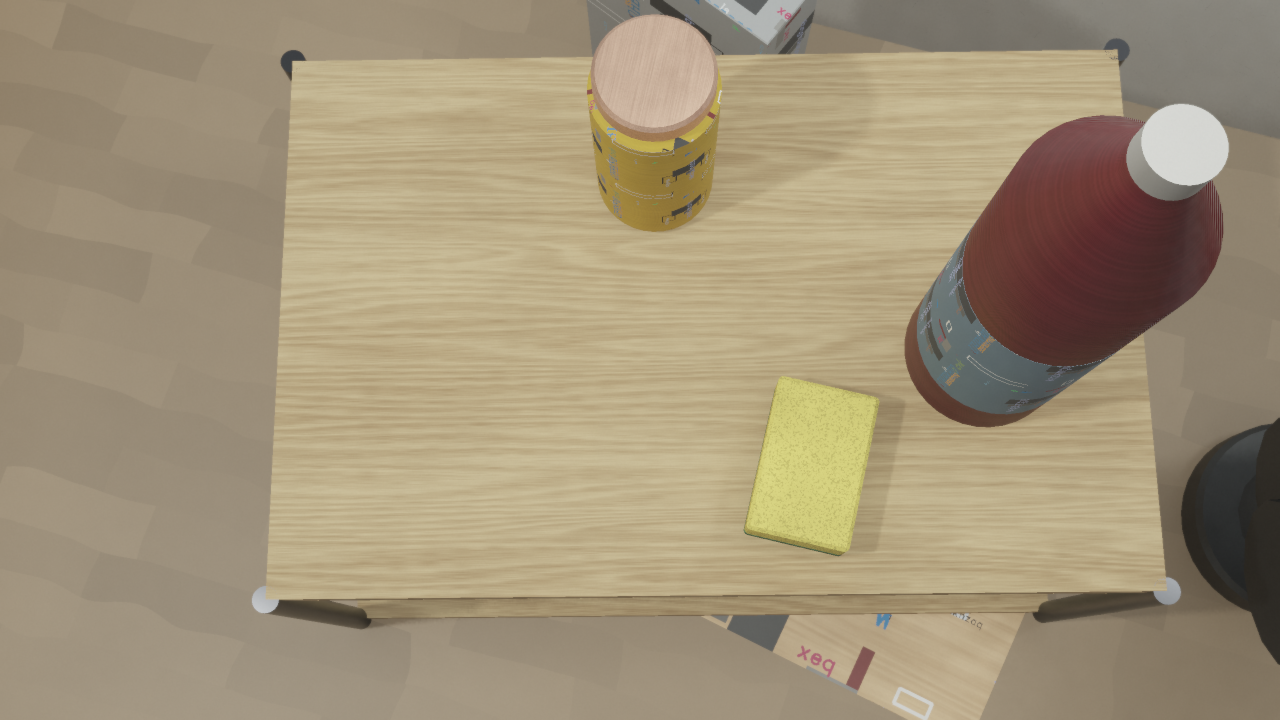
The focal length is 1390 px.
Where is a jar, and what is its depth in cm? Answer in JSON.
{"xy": [654, 121], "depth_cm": 66.0}
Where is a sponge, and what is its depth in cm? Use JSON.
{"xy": [812, 466], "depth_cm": 74.2}
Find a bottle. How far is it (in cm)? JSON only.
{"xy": [1070, 262], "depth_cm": 53.6}
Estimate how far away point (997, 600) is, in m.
0.987
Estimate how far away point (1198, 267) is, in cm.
54.0
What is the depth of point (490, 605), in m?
0.991
